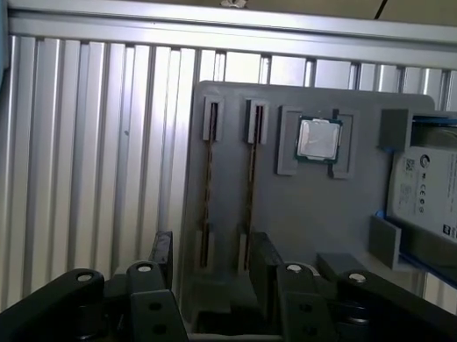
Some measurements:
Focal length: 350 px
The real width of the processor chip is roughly 0.034 m.
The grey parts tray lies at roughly 0.299 m from the camera.
